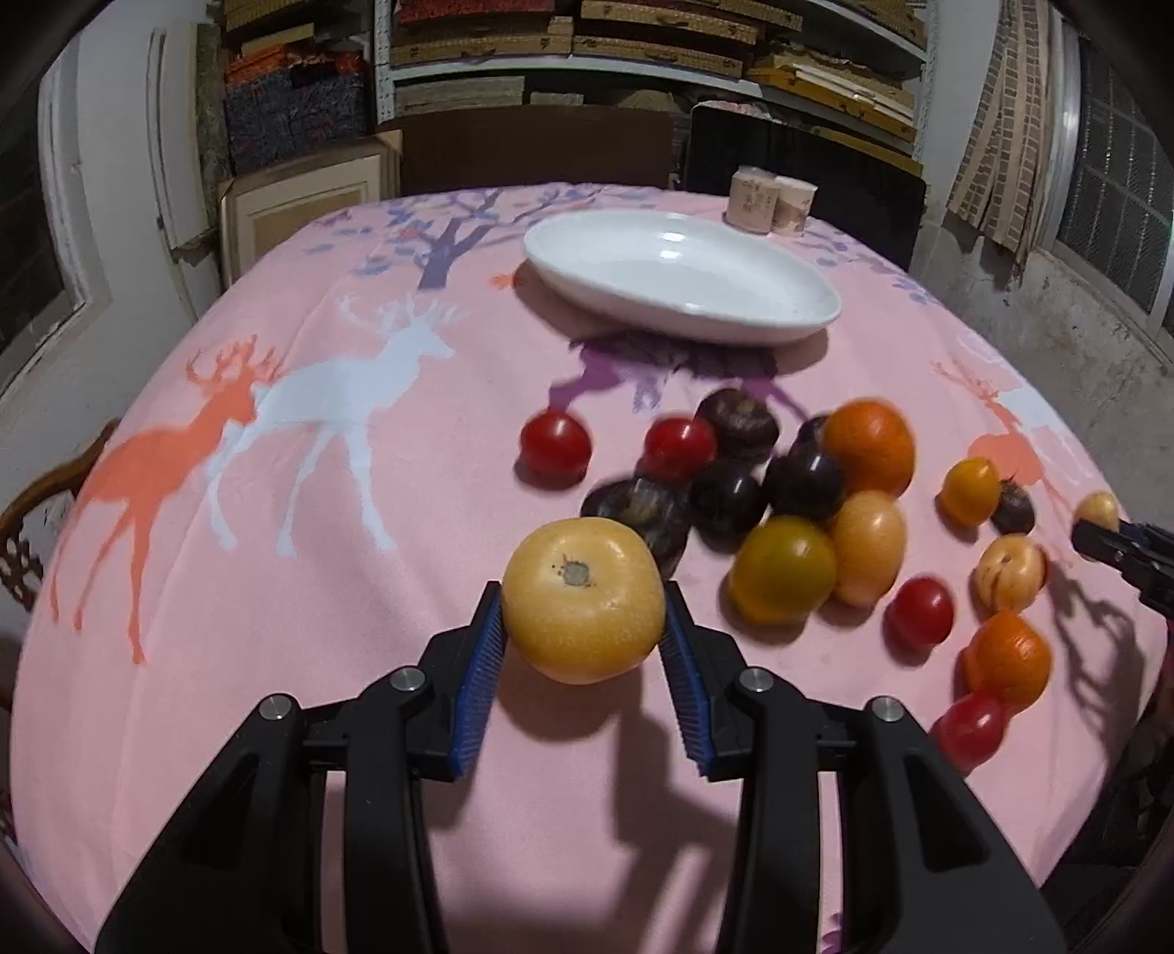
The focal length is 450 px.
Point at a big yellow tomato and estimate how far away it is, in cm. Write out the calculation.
Pixel: (582, 598)
Opposite edges: (502, 611), (663, 591)
Apparent size = √((663 - 502)² + (611 - 591)²) = 162 px
Physical size ≈ 4.0 cm
Distance from the camera = focal length × physical size / apparent size = 450 × 4.0 / 162 = 11.1 cm
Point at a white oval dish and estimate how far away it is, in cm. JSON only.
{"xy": [679, 276], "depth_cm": 35.1}
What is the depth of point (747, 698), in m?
0.069
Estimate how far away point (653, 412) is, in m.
0.231
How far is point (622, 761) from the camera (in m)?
0.118
